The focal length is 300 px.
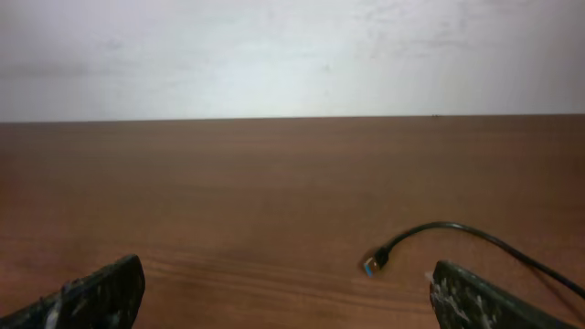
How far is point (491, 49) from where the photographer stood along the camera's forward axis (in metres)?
0.503

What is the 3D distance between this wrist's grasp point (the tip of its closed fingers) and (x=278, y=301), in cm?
19.7

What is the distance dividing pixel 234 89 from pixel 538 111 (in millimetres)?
585

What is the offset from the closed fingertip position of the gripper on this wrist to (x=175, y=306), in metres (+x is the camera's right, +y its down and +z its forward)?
(-0.106, 0.098, 0.180)

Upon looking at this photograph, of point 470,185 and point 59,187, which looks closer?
point 470,185

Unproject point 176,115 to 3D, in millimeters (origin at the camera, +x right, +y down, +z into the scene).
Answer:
(-267, -114, 699)

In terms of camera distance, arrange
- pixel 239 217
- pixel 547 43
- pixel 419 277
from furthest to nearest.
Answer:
pixel 547 43 > pixel 239 217 > pixel 419 277

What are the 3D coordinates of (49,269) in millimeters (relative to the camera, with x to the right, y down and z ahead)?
(-271, 119, 332)

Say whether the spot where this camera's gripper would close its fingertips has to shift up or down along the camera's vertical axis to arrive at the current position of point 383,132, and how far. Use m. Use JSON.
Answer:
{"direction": "up", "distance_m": 0.091}

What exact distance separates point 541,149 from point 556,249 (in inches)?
8.53

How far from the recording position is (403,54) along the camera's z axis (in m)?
0.534

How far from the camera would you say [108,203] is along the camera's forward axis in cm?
43.2

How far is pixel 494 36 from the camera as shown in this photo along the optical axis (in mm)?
492

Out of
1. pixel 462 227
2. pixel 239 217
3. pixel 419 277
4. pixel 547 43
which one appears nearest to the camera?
pixel 419 277

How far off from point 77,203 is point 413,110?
1.976 feet

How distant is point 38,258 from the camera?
13.74 inches

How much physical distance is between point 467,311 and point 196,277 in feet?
0.905

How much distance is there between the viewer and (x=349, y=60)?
558 millimetres

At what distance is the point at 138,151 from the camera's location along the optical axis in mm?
575

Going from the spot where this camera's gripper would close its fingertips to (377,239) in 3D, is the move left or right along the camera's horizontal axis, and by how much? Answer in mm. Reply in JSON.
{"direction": "right", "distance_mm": 95}

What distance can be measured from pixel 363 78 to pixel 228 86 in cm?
27.9

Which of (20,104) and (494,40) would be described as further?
(20,104)

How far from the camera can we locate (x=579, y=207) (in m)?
0.330

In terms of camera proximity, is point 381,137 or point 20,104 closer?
point 381,137

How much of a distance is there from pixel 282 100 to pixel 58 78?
558 mm

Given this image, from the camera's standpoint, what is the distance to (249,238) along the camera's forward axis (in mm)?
341

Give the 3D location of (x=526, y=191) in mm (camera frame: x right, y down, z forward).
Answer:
(290, 34, 361)
